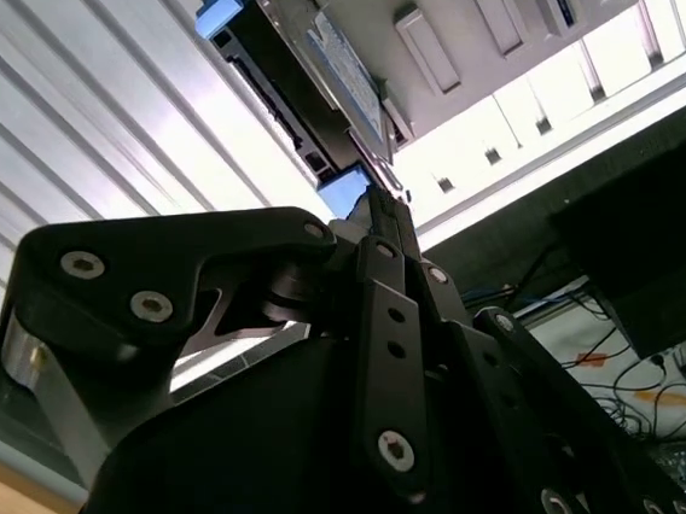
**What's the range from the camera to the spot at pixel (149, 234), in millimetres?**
around 87 mm

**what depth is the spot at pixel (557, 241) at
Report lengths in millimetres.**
around 1302 mm

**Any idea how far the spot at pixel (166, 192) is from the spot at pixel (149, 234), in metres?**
around 0.299 m

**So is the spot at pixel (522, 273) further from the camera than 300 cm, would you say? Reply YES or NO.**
NO

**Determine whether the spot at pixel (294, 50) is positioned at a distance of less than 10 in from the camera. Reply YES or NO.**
YES

